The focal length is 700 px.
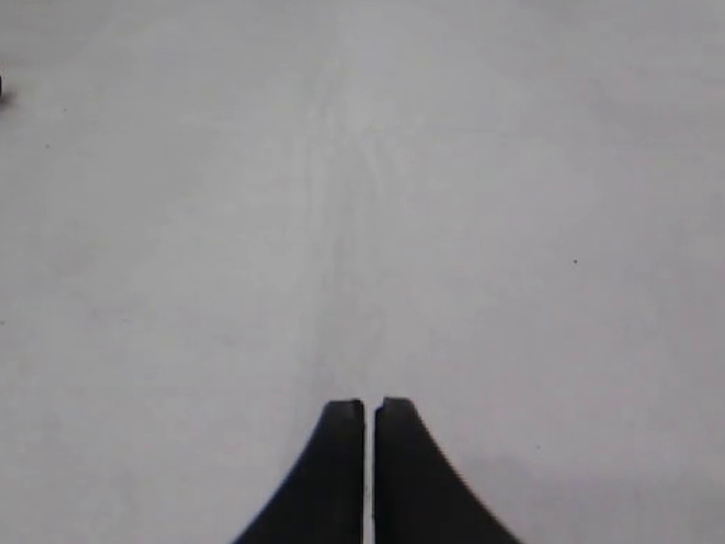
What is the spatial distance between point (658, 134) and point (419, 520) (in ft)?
0.947

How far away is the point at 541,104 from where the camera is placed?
0.336m

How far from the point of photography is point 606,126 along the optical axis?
327mm

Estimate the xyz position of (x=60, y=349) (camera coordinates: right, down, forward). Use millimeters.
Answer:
(-102, 26, 240)

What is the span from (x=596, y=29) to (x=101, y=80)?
262mm

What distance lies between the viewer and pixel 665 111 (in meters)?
0.335

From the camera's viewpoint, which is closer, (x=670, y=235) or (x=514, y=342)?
(x=514, y=342)

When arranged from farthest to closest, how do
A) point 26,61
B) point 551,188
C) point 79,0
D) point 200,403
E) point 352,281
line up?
point 79,0
point 26,61
point 551,188
point 352,281
point 200,403

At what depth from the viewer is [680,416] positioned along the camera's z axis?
23.0 cm

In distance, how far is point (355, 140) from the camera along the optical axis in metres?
0.315

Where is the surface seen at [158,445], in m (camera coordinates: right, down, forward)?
(-0.063, 0.053, 0.219)

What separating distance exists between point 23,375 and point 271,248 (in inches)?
3.74

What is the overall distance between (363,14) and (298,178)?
138mm

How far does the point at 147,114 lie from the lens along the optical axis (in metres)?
0.323

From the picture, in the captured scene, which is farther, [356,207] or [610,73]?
[610,73]

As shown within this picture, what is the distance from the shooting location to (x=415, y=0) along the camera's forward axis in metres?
0.397

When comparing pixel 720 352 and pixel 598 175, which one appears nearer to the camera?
pixel 720 352

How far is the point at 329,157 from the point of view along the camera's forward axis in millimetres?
308

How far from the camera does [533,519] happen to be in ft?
0.679

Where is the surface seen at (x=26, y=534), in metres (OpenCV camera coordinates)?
(-0.094, 0.074, 0.201)

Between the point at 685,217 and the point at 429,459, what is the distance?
0.233 m

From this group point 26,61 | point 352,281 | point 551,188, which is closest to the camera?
point 352,281

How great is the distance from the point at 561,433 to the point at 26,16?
340 millimetres
